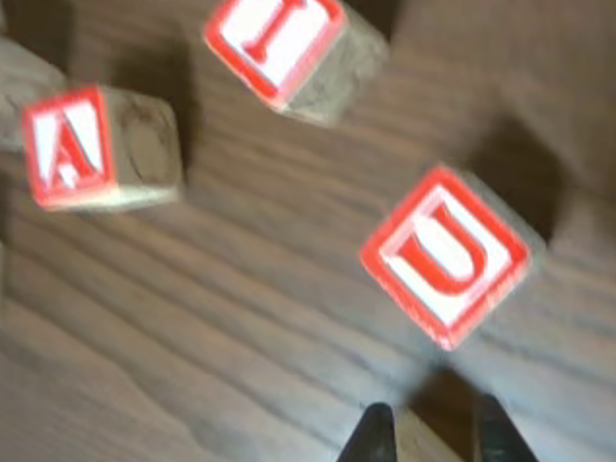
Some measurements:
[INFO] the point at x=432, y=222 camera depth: 14.0 centimeters
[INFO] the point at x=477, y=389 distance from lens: 16.5 centimeters
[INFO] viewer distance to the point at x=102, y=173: 18.3 centimeters
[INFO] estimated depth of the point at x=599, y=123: 14.9 centimeters
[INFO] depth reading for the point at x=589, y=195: 15.1 centimeters
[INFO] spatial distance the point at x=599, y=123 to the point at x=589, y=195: 1.8 centimeters
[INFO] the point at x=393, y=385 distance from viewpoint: 17.7 centimeters
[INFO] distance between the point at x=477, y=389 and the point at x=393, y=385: 2.4 centimeters
